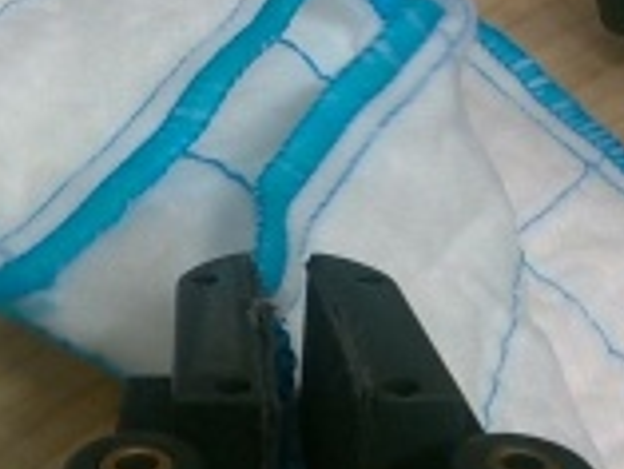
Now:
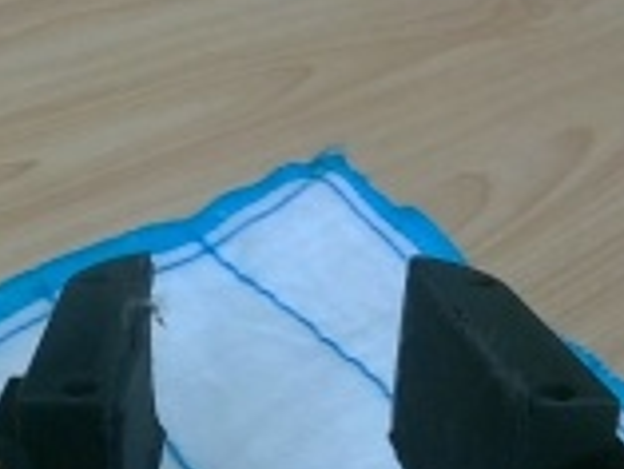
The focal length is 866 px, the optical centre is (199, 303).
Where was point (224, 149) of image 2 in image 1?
out of view
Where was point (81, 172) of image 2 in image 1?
out of view
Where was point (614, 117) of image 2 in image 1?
out of view
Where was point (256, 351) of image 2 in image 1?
out of view
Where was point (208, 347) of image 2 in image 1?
out of view
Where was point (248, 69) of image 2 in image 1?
out of view
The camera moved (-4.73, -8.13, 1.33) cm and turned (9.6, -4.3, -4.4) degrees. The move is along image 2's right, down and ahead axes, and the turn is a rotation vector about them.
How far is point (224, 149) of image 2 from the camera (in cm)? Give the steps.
Match in image 1: out of view, so can't triangulate
Estimated depth ~ 24.9 cm
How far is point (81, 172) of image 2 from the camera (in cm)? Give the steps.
Match in image 1: out of view, so can't triangulate
Estimated depth ~ 23.7 cm
